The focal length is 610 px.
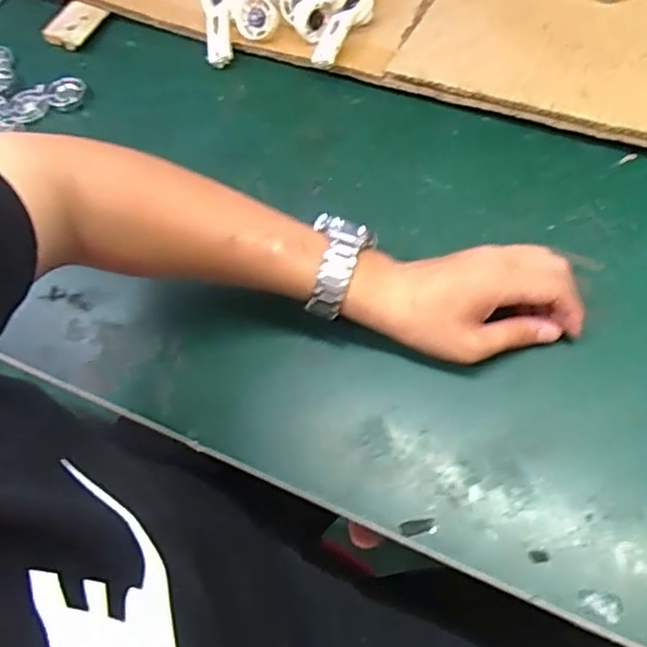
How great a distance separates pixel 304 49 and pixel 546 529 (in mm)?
484

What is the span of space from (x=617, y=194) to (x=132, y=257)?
1.262 feet

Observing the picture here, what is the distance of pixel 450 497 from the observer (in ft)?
1.337

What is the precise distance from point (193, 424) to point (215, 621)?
136mm

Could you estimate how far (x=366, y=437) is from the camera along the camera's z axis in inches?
17.38

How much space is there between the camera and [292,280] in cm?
42.5

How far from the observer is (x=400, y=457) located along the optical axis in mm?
428

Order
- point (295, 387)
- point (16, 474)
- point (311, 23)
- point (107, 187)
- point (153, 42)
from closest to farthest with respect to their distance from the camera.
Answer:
1. point (16, 474)
2. point (107, 187)
3. point (295, 387)
4. point (311, 23)
5. point (153, 42)

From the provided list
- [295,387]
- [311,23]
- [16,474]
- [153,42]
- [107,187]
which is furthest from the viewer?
[153,42]

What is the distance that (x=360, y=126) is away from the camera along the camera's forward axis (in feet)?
1.833

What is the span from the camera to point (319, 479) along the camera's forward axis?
1.432 ft

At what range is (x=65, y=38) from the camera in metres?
0.670

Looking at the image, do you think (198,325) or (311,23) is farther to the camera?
(311,23)

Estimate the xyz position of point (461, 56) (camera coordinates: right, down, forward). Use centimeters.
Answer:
(13.2, -25.5, 56.2)

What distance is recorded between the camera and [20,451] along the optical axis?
0.267 meters

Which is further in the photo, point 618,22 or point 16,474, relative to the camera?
point 618,22

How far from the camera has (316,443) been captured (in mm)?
449

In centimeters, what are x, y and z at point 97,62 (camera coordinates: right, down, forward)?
(-23.9, -28.0, 66.6)

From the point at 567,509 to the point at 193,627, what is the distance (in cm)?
24.4

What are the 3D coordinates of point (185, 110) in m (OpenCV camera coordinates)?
(-0.137, -0.215, 0.620)

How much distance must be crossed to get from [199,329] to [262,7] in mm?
328

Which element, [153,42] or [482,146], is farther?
[153,42]

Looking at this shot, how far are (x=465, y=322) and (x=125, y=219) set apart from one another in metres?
0.239
